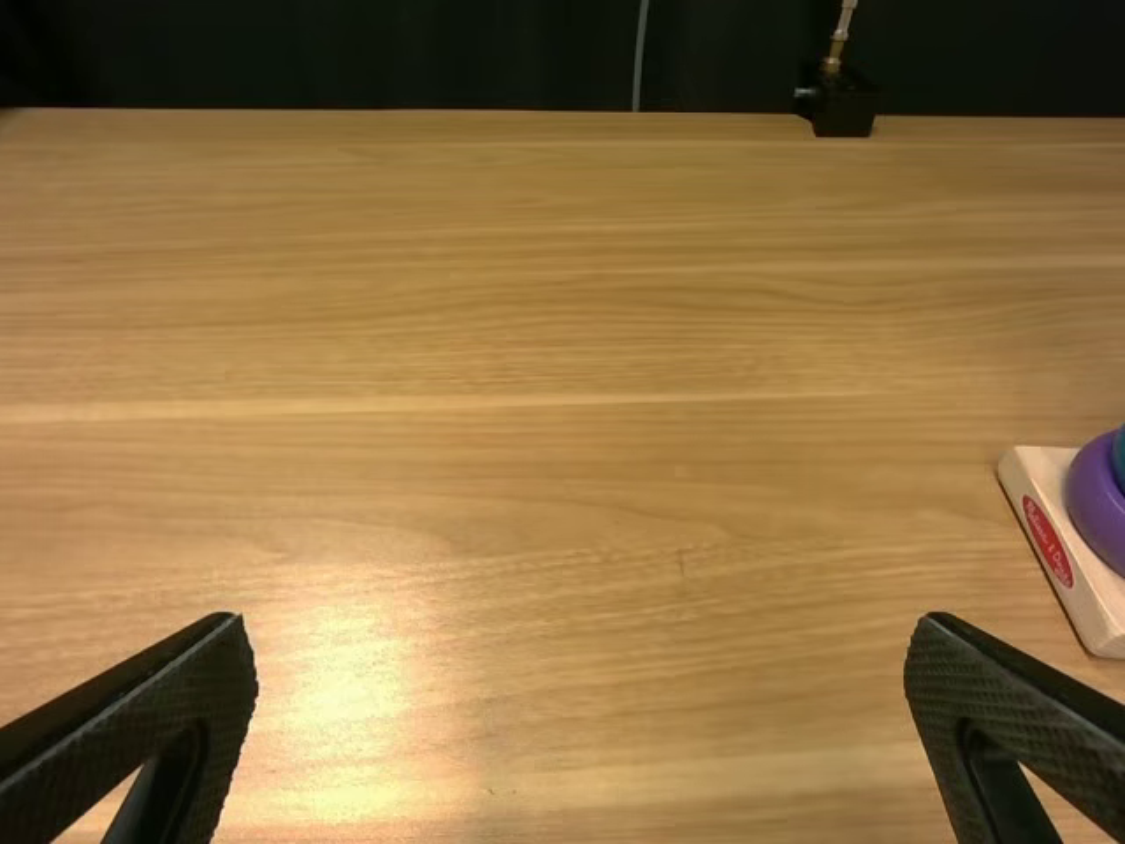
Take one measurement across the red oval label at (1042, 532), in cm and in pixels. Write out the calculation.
Real size: about 3.8 cm
Edge pixels: (1023, 496), (1071, 586)
Apparent size = sqrt((1071 - 1023)^2 + (586 - 496)^2) = 102 px
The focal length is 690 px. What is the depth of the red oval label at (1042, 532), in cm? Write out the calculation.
Distance = focal length * real size / apparent size = 690 * 3.8 / 102 = 25.7 cm
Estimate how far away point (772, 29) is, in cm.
54.7
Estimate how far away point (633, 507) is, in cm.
26.7
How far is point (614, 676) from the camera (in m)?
0.22
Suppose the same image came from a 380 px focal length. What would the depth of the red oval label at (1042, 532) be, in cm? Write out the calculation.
Distance = focal length * real size / apparent size = 380 * 3.8 / 102 = 14.2 cm
